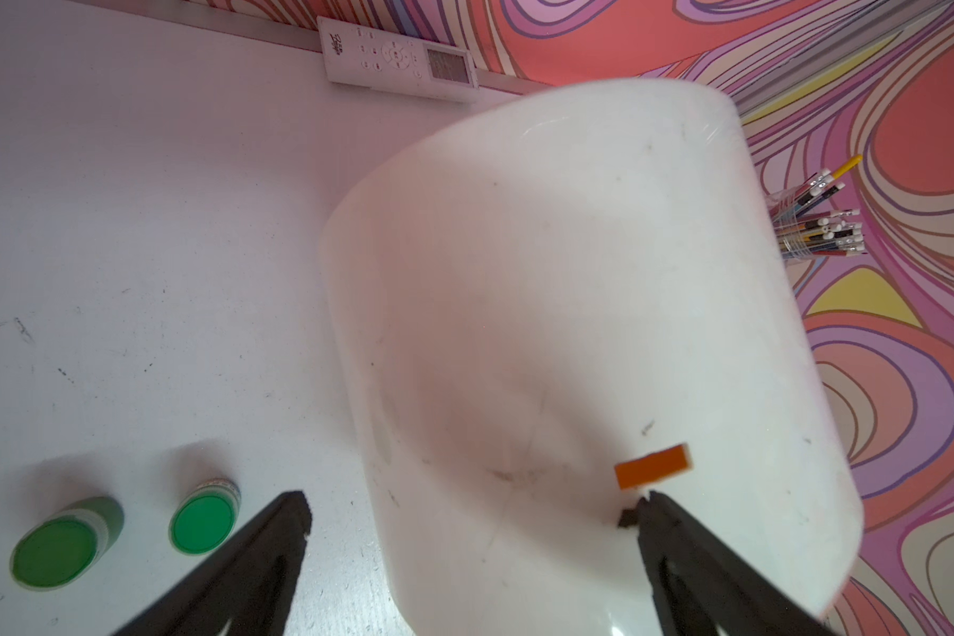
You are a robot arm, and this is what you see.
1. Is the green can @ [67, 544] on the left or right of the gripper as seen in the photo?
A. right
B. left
B
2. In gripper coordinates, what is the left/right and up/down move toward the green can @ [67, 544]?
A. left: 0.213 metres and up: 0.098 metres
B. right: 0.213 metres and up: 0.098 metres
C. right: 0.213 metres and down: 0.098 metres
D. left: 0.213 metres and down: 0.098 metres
D
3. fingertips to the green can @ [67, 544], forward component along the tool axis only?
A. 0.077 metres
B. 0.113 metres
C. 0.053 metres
C
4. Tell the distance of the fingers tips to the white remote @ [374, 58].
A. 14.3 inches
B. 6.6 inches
A
